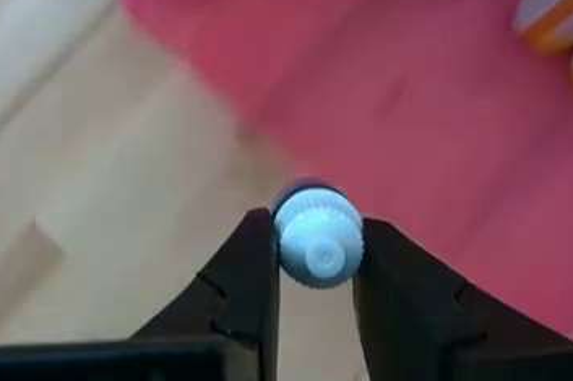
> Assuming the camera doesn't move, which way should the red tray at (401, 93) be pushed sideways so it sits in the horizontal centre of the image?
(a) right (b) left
b
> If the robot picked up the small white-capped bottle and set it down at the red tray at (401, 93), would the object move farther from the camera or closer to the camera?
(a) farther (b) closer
a
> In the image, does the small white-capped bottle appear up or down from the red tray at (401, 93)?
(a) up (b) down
b
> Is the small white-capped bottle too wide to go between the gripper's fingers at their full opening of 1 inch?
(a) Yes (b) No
b
